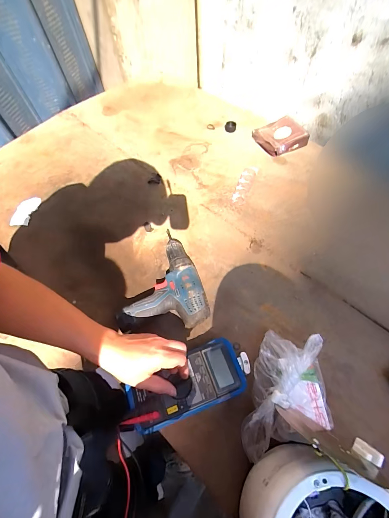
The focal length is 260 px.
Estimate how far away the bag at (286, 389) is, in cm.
43.1
